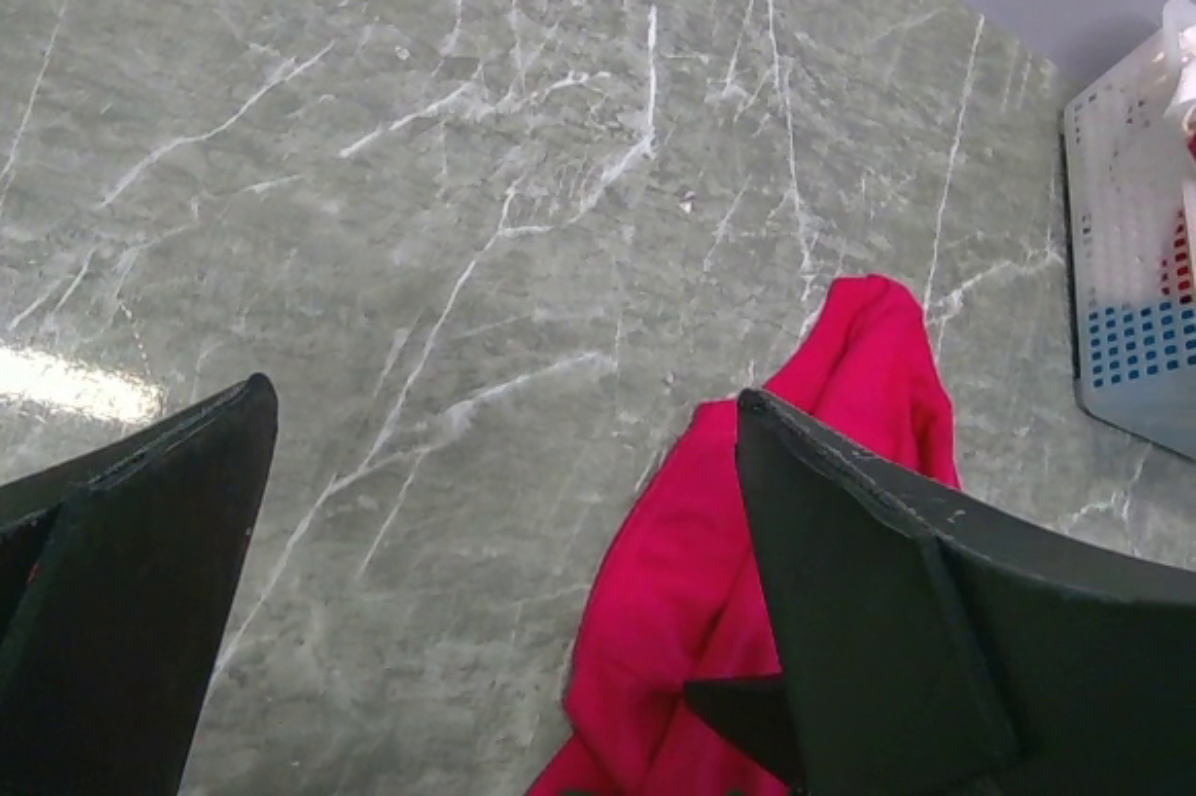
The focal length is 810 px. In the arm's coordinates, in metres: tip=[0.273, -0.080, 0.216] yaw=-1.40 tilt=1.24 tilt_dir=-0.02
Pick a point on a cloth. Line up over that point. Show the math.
Cloth: pixel (676, 605)
Where the gripper would land: (270, 487)
Gap right in the picture ≈ 0.189 m
Gap up in the picture ≈ -0.046 m
Picture right, in the arm's axes = (cos(yaw), sin(yaw)) = (cos(-1.40), sin(-1.40)) = (0.170, -0.985)
Picture up, in the arm's axes = (-sin(yaw), cos(yaw)) = (0.985, 0.170)
Move = gap right × picture right + gap up × picture up = 0.189 × (0.170, -0.985) + (-0.046) × (0.985, 0.170) = (-0.013, -0.194) m
Target = tip + move = (0.273, -0.080) + (-0.013, -0.194) = (0.260, -0.274) m
Distance to move = √((-0.013)² + (-0.194)²) = 0.194 m
Lined up to begin with (within 0.02 m)? 0.194 ≥ 0.02, so no
